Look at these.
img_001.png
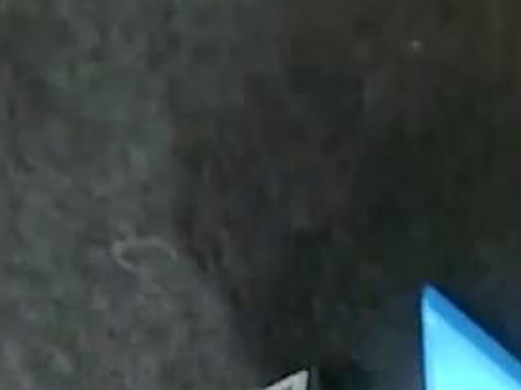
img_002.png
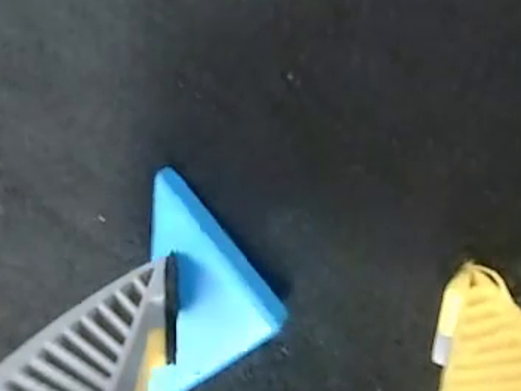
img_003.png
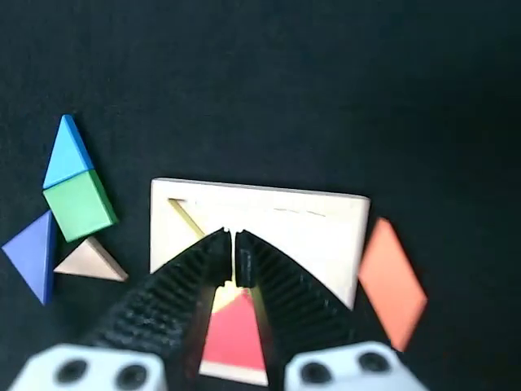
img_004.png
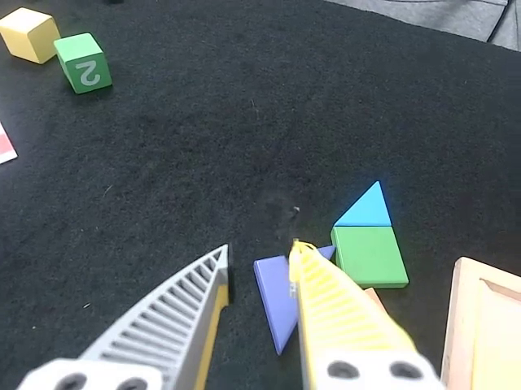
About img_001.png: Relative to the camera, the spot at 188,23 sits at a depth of 10.3 cm.
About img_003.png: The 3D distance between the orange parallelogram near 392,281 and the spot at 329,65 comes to 12.3 cm.
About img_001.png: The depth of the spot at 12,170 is 11.2 cm.
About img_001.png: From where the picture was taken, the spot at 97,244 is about 11.4 cm away.
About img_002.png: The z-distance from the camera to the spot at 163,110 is 10.6 cm.
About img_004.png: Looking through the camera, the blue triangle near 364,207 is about 21.7 cm away.
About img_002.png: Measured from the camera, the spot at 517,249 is 11.7 cm away.
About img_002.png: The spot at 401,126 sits 10.9 cm from the camera.
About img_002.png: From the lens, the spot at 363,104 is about 10.7 cm away.
